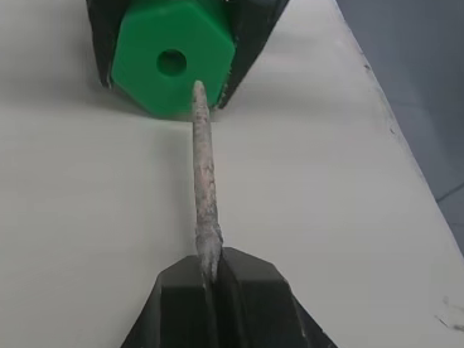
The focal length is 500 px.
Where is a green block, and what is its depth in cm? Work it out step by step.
Pixel: (175, 43)
Edge pixels: (121, 24), (232, 57)
Size in the image = √((232 − 121)² + (57 − 24)²) = 116 px
Real size ≈ 2.8 cm
Depth = focal length × real size / size in the image = 500 × 2.8 / 116 = 12.1 cm
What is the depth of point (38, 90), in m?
0.136
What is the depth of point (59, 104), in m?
0.134
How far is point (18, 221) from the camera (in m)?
0.106
